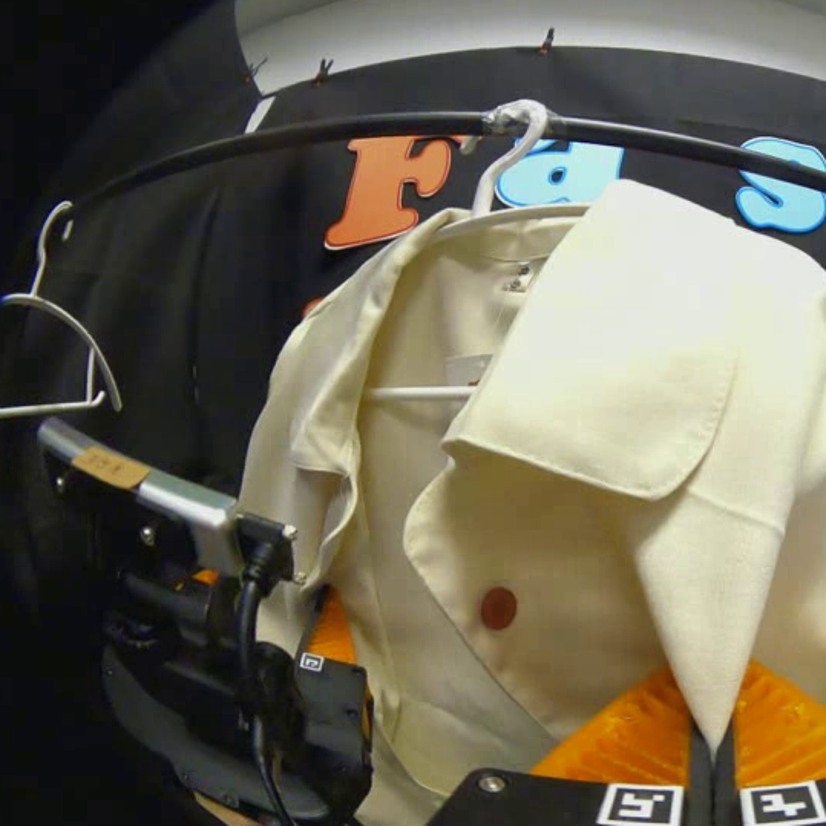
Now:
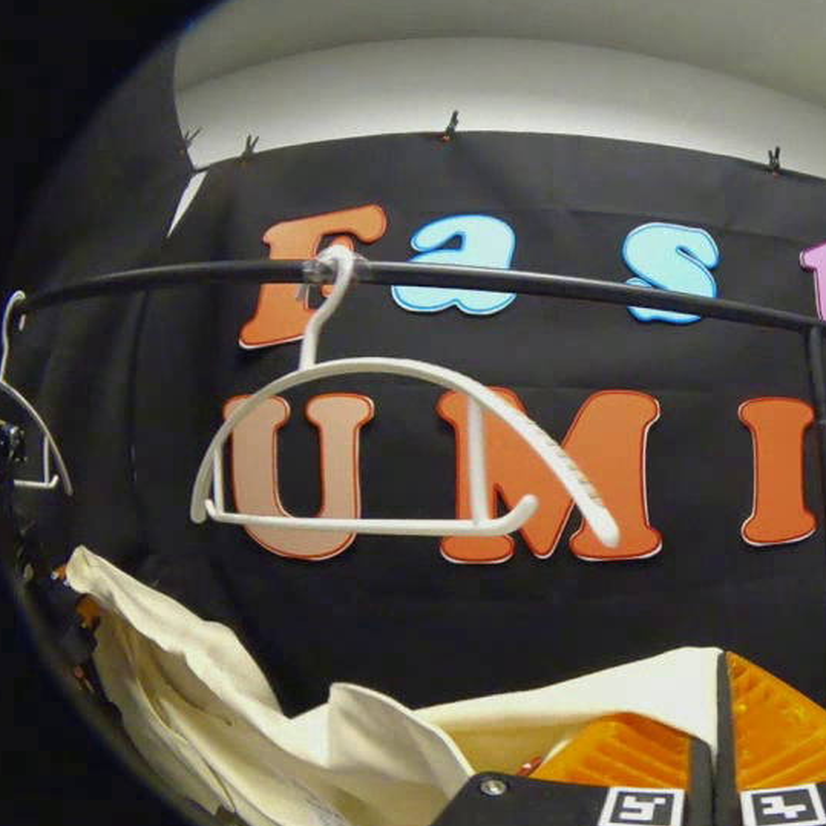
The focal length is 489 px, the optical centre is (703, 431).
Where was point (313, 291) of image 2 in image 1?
[408, 193]
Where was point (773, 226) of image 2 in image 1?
out of view
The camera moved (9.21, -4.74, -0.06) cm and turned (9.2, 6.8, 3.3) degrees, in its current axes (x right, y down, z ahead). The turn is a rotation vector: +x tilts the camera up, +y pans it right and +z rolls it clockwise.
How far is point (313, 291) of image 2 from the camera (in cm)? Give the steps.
Match in image 1: (408, 193)
Lens distortion: too large to triangulate
Estimated depth ≈ 63.6 cm
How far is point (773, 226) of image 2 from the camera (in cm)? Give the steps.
Match in image 1: out of view, so can't triangulate
Estimated depth ≈ 106.0 cm
